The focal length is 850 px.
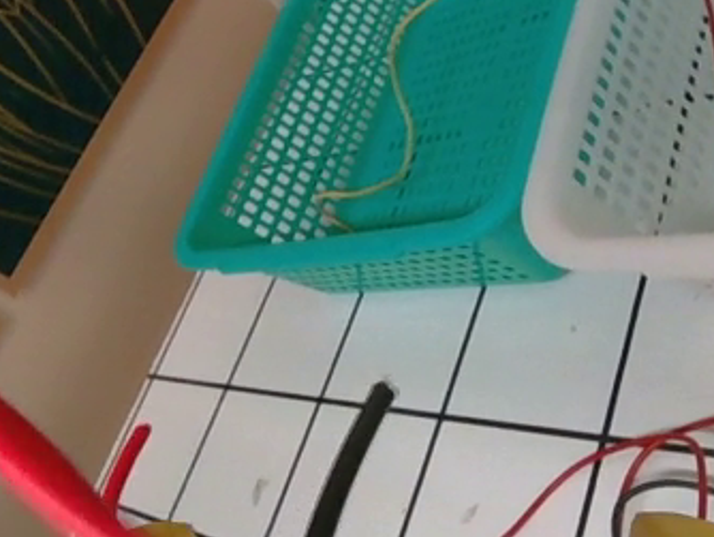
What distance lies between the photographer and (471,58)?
24.07 inches

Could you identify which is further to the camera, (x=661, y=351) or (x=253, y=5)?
(x=253, y=5)

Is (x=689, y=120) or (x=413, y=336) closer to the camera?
(x=689, y=120)

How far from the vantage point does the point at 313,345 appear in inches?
22.39

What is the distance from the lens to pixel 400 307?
0.530m

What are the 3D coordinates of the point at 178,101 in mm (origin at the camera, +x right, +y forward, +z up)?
(-165, 789, 155)

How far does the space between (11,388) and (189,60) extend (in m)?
0.334

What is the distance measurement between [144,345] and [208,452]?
8.03 inches

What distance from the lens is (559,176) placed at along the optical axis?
1.162 feet

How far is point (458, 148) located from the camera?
56.6cm

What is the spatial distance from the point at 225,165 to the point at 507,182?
24.6 cm

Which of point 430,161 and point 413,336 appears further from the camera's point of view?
point 430,161

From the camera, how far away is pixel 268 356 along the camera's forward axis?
59.5 centimetres

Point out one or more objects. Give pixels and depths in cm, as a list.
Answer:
- green basket [289,101]: 59.7 cm

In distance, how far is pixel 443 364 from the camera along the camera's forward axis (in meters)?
0.482

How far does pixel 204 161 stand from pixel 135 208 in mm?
86

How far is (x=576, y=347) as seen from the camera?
1.406 ft

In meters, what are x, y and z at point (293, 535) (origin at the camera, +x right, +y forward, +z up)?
(-0.036, 0.493, -0.154)
